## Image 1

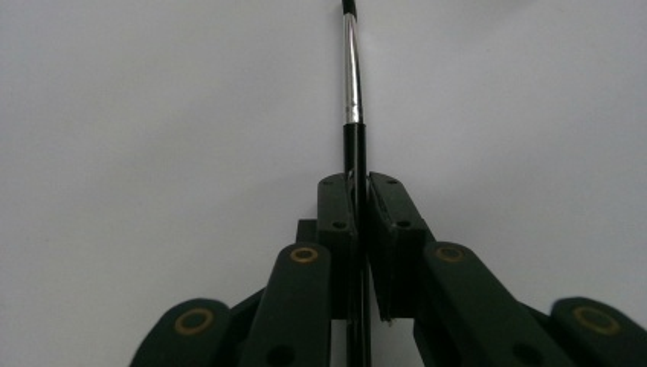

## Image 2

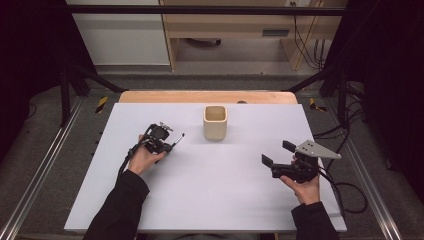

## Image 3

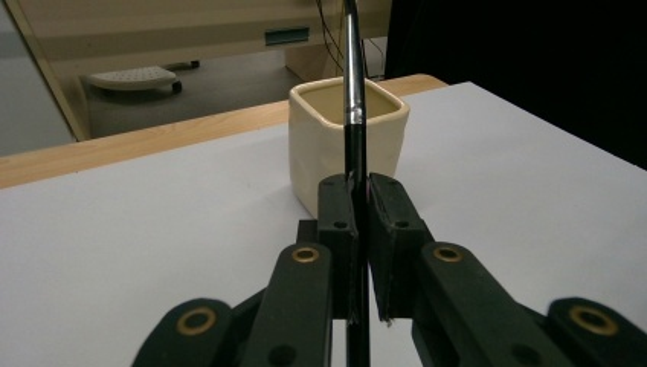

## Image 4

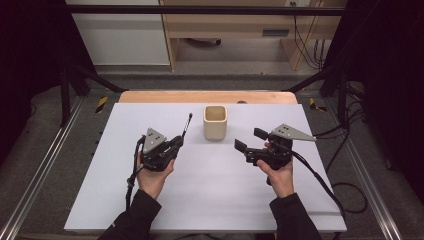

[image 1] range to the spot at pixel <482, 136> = 0.113 m
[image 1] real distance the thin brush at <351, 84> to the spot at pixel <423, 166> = 0.037 m
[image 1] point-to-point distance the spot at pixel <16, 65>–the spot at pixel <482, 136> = 0.175 m
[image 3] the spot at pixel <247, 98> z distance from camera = 1.799 m
